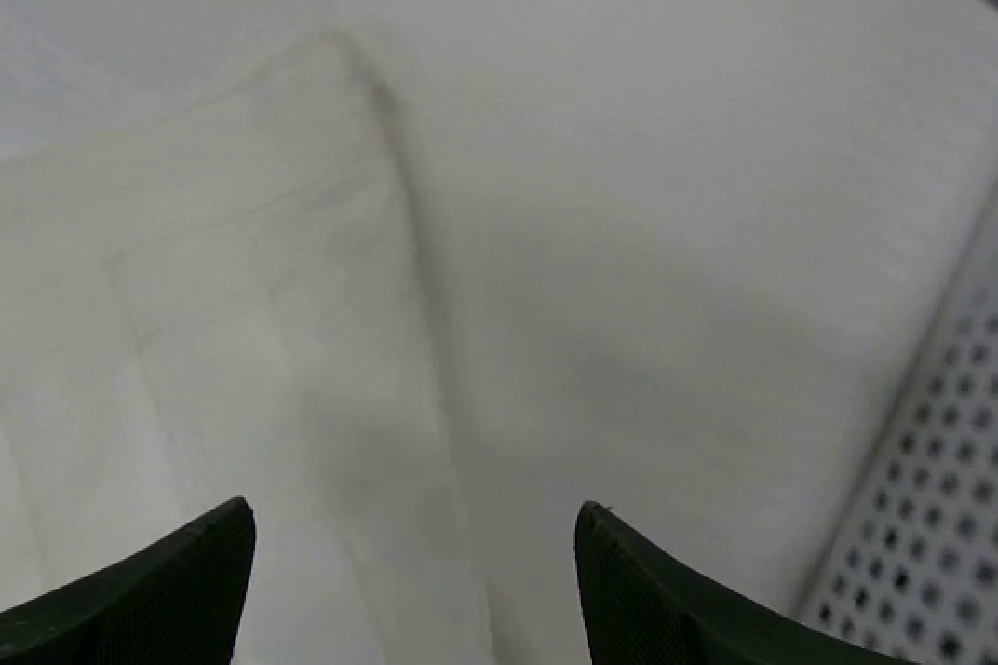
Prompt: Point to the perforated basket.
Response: <946, 522>

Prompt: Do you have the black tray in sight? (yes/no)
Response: No

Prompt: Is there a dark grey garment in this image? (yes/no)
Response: No

